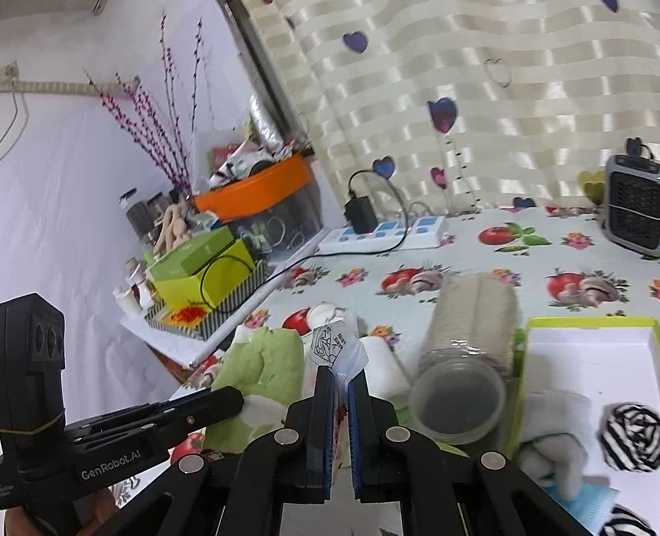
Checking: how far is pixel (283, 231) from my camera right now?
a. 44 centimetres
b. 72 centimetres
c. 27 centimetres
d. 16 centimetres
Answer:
b
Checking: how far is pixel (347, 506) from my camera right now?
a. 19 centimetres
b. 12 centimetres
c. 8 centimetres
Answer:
a
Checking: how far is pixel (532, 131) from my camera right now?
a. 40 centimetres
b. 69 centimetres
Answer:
a
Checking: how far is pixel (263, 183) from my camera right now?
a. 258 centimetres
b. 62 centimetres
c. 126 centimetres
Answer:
b
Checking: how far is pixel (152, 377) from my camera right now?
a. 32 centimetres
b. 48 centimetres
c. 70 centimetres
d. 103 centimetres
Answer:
d
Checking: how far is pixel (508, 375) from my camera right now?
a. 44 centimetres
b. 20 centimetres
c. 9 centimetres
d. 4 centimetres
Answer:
b
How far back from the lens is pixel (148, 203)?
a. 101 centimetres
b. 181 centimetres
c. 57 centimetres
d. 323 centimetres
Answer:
a
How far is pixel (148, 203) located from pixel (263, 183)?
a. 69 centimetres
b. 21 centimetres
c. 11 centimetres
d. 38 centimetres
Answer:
a
